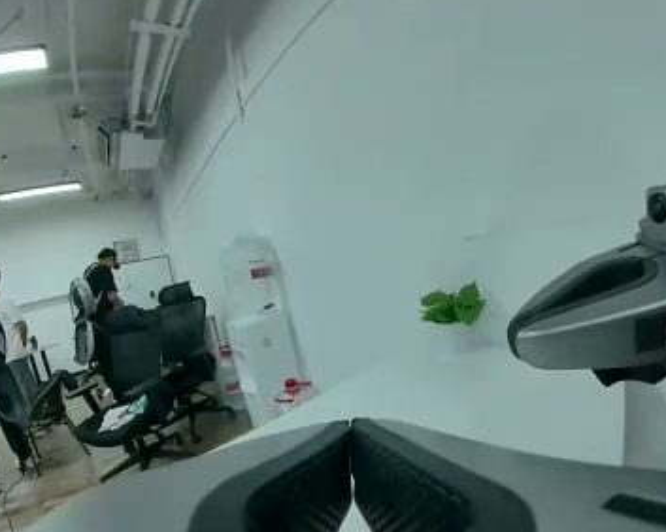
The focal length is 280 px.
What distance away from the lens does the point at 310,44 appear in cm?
114.9

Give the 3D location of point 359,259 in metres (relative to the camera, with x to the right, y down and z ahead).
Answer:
(0.104, -0.027, 1.121)

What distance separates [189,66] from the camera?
97.13 inches

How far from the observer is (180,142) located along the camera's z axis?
3.074 metres

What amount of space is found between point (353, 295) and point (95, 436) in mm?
1611

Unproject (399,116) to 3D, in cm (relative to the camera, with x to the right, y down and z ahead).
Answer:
(21.5, -50.0, 87.7)

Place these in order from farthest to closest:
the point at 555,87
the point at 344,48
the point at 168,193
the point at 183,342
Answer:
the point at 168,193 → the point at 183,342 → the point at 344,48 → the point at 555,87

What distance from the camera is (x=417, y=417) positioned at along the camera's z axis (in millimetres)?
487

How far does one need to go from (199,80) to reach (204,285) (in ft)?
6.986

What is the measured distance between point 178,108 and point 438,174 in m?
3.449

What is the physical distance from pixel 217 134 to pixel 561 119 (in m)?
2.264

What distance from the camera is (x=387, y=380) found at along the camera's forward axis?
2.252ft

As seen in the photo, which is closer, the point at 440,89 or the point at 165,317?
the point at 440,89

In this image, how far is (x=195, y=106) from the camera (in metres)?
2.480

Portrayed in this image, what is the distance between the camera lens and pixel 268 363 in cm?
151.1

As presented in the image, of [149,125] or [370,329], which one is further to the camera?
[149,125]

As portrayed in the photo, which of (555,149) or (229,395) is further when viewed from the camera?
(229,395)

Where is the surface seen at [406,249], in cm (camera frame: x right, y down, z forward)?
(24.7, -5.6, 93.8)

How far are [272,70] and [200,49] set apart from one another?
150.5 cm

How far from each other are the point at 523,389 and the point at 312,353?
46.05 inches

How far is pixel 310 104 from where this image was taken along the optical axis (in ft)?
3.974

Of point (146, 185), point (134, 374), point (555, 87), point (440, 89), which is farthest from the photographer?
point (146, 185)

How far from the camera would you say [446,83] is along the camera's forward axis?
2.398 feet
